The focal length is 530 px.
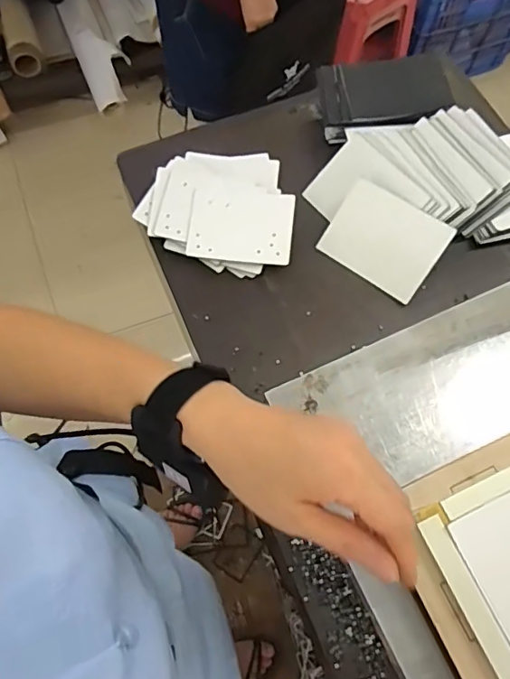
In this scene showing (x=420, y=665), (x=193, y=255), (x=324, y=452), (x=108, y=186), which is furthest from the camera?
(x=108, y=186)

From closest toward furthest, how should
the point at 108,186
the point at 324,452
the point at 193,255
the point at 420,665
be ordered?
the point at 324,452
the point at 420,665
the point at 193,255
the point at 108,186

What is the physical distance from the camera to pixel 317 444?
0.29m

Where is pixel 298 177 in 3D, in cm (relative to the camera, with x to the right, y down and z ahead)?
(4.7, -17.4, 56.9)

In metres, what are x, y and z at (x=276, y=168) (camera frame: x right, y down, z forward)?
(0.023, -0.182, 0.565)

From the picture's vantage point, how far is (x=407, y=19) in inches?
62.94

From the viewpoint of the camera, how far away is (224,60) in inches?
43.00

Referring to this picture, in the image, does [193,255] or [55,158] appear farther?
[55,158]

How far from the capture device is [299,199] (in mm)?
540

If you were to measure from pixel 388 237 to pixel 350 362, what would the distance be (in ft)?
0.44

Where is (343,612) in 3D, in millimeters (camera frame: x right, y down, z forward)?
(69, 214, 417)

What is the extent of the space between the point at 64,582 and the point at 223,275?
329 millimetres

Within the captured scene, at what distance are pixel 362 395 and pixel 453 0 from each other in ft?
5.50

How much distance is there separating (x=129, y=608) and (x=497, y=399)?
0.34 metres

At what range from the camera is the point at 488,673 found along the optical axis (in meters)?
0.36

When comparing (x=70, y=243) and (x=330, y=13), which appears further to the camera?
(x=70, y=243)

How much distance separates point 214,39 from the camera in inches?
40.86

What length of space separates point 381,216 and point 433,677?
38.6 cm

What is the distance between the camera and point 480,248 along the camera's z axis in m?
0.55

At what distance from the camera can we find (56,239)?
1.72m

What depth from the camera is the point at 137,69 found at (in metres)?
1.66

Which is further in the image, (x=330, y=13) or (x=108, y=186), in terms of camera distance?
(x=108, y=186)

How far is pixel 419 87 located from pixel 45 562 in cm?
61.8
